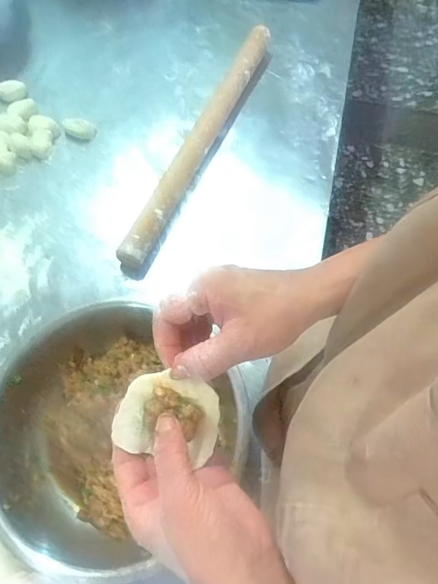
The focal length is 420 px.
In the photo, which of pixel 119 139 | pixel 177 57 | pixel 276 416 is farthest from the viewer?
pixel 177 57

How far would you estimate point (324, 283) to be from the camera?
27.0 cm

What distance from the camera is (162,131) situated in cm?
71.9

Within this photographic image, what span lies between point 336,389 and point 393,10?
264.5cm

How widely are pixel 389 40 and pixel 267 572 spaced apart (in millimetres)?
2507

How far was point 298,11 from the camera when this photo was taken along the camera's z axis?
84.1 cm

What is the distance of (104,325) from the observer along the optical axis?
53.6 centimetres

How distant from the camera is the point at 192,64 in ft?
2.559

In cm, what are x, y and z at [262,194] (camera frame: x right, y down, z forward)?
(7.4, -16.6, 71.5)

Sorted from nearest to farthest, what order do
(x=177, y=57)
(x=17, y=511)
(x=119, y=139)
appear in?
(x=17, y=511) → (x=119, y=139) → (x=177, y=57)

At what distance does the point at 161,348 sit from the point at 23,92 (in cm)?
66.5

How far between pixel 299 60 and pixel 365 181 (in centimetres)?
103.1

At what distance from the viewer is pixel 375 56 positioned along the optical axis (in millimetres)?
2070

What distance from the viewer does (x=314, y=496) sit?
229 mm

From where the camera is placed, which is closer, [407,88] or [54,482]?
[54,482]

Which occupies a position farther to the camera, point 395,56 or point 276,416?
point 395,56

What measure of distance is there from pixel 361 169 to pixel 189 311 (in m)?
1.659

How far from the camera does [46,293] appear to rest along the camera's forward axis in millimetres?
585

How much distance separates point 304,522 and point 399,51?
7.981 ft

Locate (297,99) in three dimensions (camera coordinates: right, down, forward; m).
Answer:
(0.137, -0.337, 0.735)

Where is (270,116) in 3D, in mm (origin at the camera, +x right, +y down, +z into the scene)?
(86, -298, 713)

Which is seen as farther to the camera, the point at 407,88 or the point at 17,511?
the point at 407,88

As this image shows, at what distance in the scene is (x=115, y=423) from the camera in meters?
0.290
